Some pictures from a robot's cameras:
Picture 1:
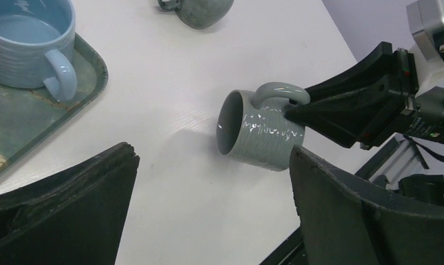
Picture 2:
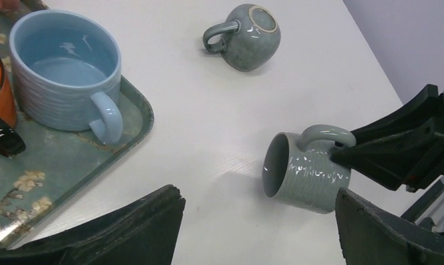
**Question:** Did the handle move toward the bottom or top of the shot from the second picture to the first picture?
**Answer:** top

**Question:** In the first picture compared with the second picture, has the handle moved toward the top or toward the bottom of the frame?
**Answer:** toward the top

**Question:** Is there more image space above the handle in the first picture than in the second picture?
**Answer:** no

